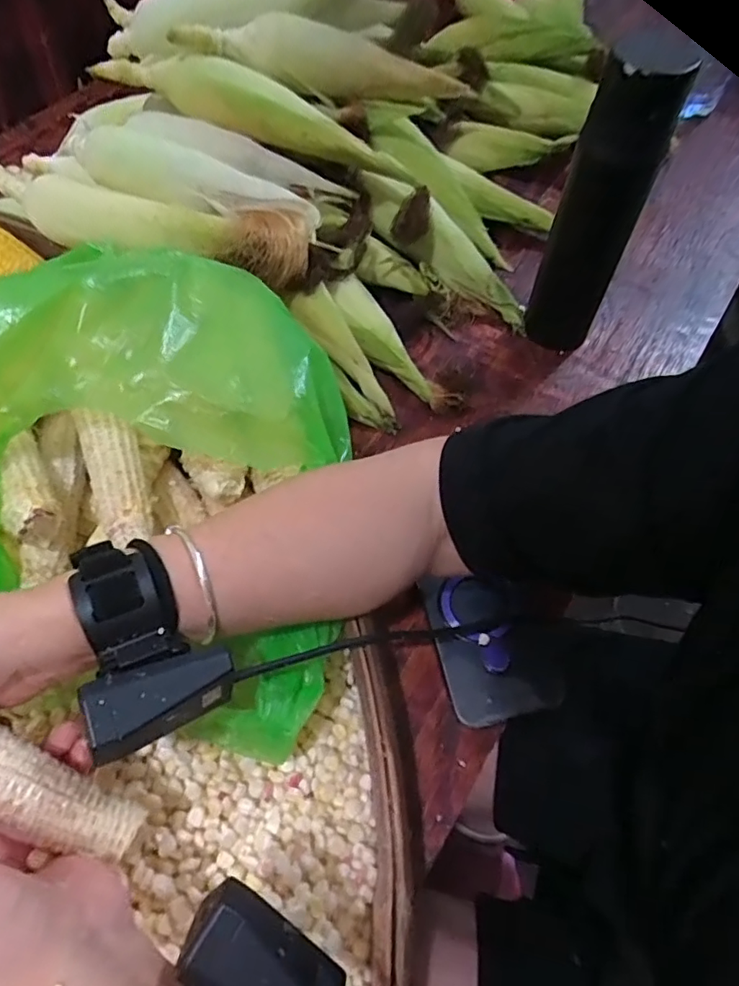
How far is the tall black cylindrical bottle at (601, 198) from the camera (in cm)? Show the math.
Edge pixels: (660, 47), (544, 348)
Actual size ≈ 27.5 cm
Size in pixels = sqrt((660 - 544)^2 + (348 - 47)^2) = 323 px
Focal length ≈ 570 px
Distance = focal length * actual size / size in pixels = 570 * 27.5 / 323 = 48.5 cm
